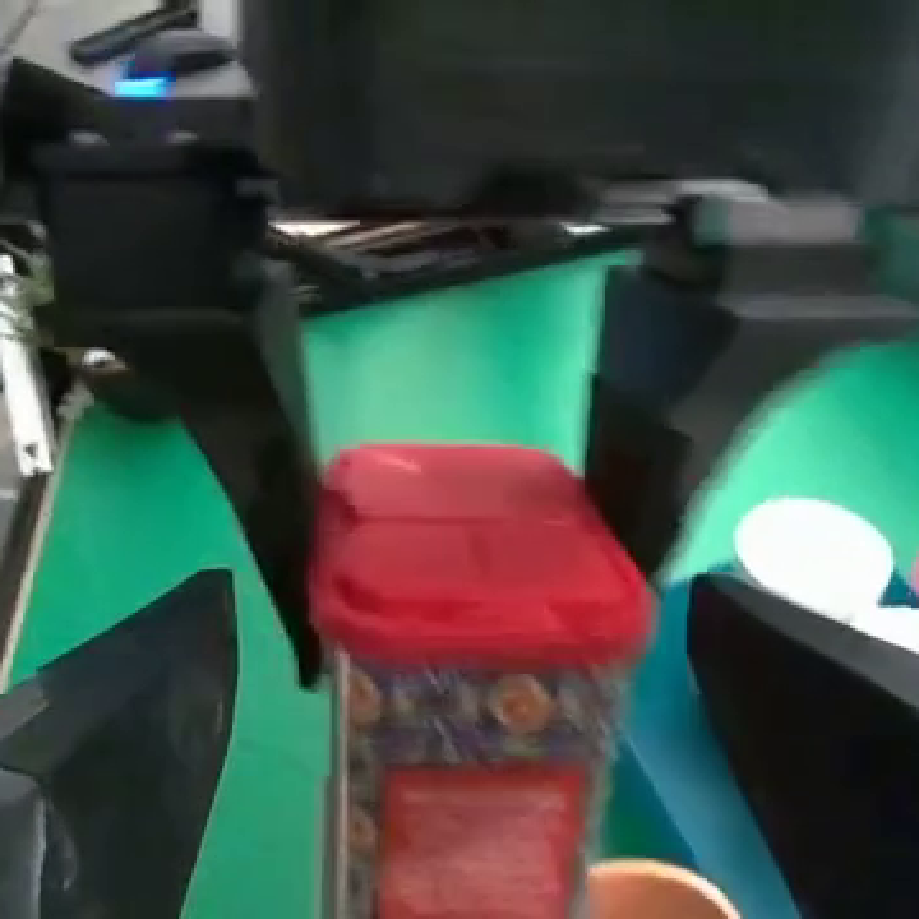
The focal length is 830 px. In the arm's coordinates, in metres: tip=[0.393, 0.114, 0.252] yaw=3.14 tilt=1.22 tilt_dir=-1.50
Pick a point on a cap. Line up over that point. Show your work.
Cap: at (470, 575)
Going straight down, the gripper lands at: (469, 610)
Error right in the picture ~ 0.000 m
Error up in the picture ~ 0.007 m
Picture right, in the arm's axes = (cos(yaw), sin(yaw)) = (cos(3.14), sin(3.14)) = (-1.000, 0.002)
Picture up, in the arm's axes = (-sin(yaw), cos(yaw)) = (-0.002, -1.000)
Move = error right * picture right + error up * picture up = 0.000 * (-1.000, 0.002) + 0.007 * (-0.002, -1.000) = (0.000, -0.007) m
Target = tip + move = (0.393, 0.114) + (0.000, -0.007) = (0.393, 0.107) m
Length of the move = sqrt(0.000**2 + (-0.007)**2) = 0.007 m
Already lined up (within 0.02 m)? 0.007 < 0.02, so yes
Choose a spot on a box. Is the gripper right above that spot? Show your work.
Box: at (463, 670)
Going straight down, the gripper lands at: (469, 610)
Error right in the picture ~ -0.002 m
Error up in the picture ~ -0.006 m
Picture right, in the arm's axes = (cos(yaw), sin(yaw)) = (cos(3.14), sin(3.14)) = (-1.000, 0.002)
Picture up, in the arm's axes = (-sin(yaw), cos(yaw)) = (-0.002, -1.000)
Move = error right * picture right + error up * picture up = -0.002 * (-1.000, 0.002) + (-0.006) * (-0.002, -1.000) = (0.002, 0.006) m
Target = tip + move = (0.393, 0.114) + (0.002, 0.006) = (0.395, 0.120) m
Length of the move = sqrt(0.002**2 + 0.006**2) = 0.006 m
Lined up (within 0.02 m)? 0.006 < 0.02, so yes
